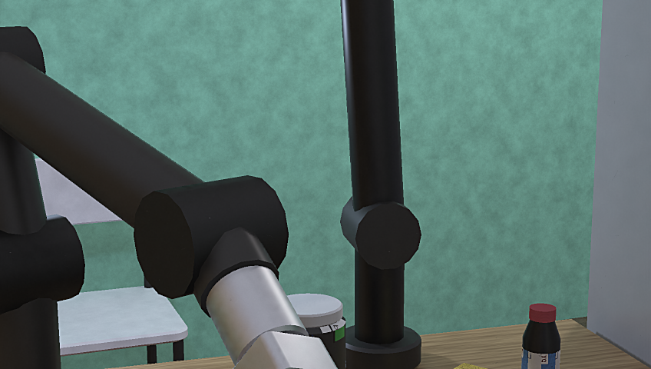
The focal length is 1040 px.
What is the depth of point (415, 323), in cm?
385.2
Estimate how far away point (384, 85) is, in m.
1.235
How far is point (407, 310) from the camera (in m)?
3.830
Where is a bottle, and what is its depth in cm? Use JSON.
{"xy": [541, 339], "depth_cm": 116.5}
